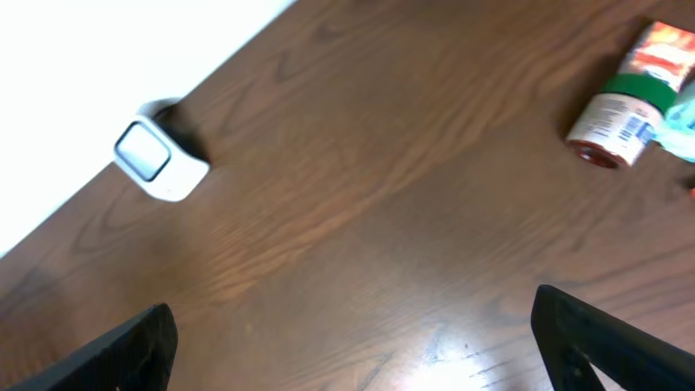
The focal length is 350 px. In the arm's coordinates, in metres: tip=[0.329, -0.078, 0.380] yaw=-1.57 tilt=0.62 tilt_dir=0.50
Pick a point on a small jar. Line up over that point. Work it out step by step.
Small jar: pixel (611, 134)
Spot straight below the gripper: (443, 251)
Offset right in the picture ≈ 0.173 m
Offset up in the picture ≈ 0.126 m
Picture right, in the arm's axes = (cos(yaw), sin(yaw)) = (cos(-1.57), sin(-1.57)) = (0.001, -1.000)
Picture up, in the arm's axes = (-sin(yaw), cos(yaw)) = (1.000, 0.001)
Move = offset right * picture right + offset up * picture up = 0.173 * (0.001, -1.000) + 0.126 * (1.000, 0.001) = (0.126, -0.173) m
Target = tip + move = (0.329, -0.078) + (0.126, -0.173) = (0.455, -0.251) m
Length of the move = sqrt(0.126^2 + (-0.173)^2) = 0.214 m
Lined up to begin with (within 0.02 m)? 0.214 >= 0.02, so no
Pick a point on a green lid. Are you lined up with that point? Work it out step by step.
Green lid: pixel (641, 86)
Spot straight below the gripper: (443, 251)
Offset right in the picture ≈ 0.204 m
Offset up in the picture ≈ 0.175 m
Picture right, in the arm's axes = (cos(yaw), sin(yaw)) = (cos(-1.57), sin(-1.57)) = (0.001, -1.000)
Picture up, in the arm's axes = (-sin(yaw), cos(yaw)) = (1.000, 0.001)
Move = offset right * picture right + offset up * picture up = 0.204 * (0.001, -1.000) + 0.175 * (1.000, 0.001) = (0.175, -0.204) m
Target = tip + move = (0.329, -0.078) + (0.175, -0.204) = (0.504, -0.282) m
Length of the move = sqrt(0.175^2 + (-0.204)^2) = 0.269 m
Lined up (within 0.02 m)? 0.269 >= 0.02, so no
